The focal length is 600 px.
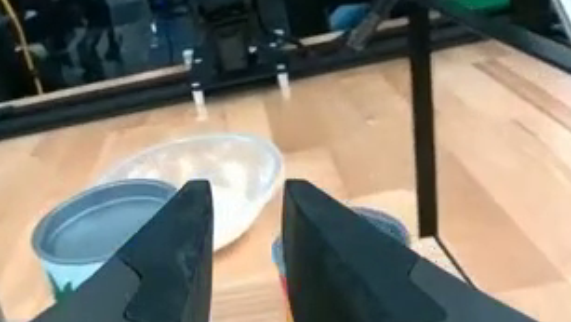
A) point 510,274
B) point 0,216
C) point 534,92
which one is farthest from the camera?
point 534,92

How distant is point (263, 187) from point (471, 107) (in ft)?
0.812

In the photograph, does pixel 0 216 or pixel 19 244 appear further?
pixel 0 216

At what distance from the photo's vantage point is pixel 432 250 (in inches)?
13.31

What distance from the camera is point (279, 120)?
2.162 ft

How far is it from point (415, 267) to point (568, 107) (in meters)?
0.553

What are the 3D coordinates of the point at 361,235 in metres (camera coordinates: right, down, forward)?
(0.010, 0.010, 0.086)

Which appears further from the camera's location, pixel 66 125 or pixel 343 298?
pixel 66 125

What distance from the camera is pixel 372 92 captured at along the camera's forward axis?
0.687m

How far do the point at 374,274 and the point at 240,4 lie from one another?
682 millimetres

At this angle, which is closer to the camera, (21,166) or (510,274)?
(510,274)

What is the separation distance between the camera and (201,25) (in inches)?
28.67

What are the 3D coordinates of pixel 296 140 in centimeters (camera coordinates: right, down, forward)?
(0.9, -2.1, 60.3)

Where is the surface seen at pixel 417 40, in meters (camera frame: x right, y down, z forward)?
(0.062, -0.058, 0.297)

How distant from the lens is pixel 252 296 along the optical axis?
12.87 inches

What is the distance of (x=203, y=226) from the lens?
3.35 inches

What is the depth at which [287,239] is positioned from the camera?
10.1 cm

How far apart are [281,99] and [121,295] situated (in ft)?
2.138

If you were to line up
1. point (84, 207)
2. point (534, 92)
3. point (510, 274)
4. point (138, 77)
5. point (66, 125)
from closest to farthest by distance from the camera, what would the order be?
point (84, 207) → point (510, 274) → point (534, 92) → point (66, 125) → point (138, 77)

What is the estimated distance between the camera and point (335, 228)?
8.8 cm

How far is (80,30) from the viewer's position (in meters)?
3.336

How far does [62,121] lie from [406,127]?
0.433m

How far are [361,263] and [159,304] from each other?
0.086ft
